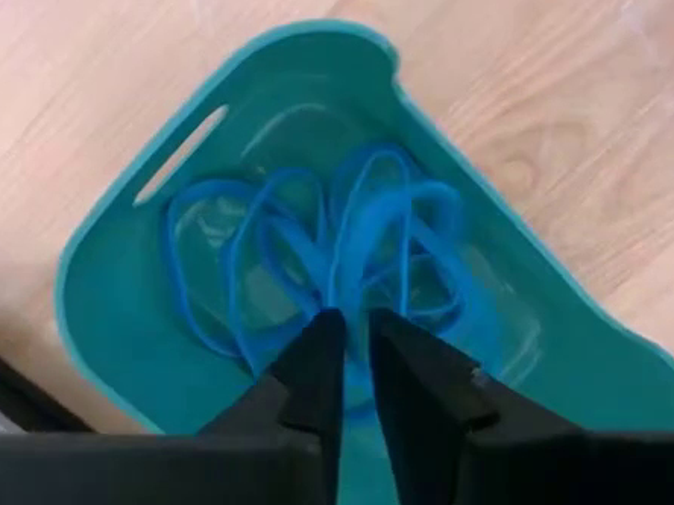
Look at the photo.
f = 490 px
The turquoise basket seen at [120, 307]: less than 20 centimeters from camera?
yes
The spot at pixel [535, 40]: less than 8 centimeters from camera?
no
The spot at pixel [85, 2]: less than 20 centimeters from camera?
yes
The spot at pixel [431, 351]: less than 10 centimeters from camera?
yes
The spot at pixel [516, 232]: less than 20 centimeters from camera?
yes
